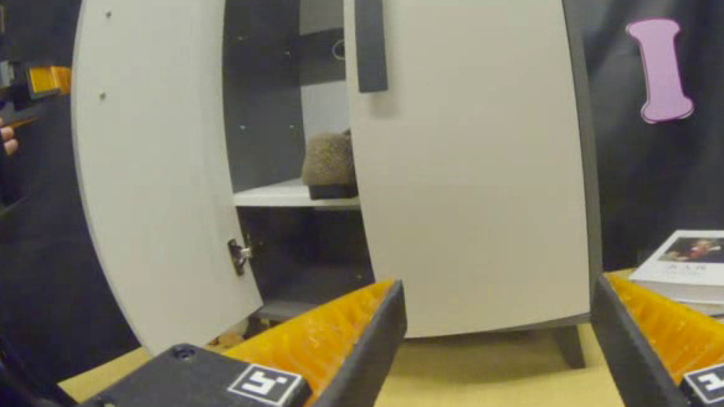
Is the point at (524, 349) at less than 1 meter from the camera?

yes

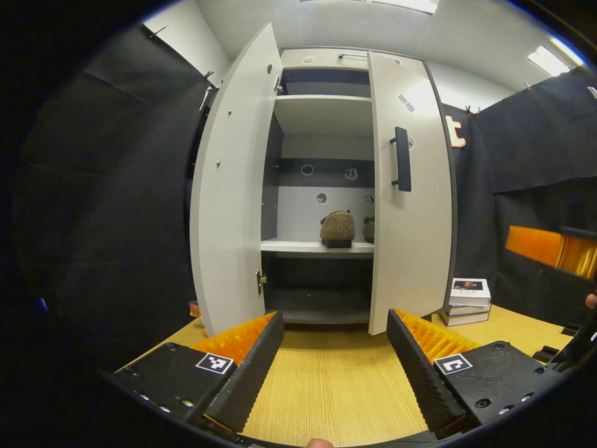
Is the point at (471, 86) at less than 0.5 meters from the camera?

no

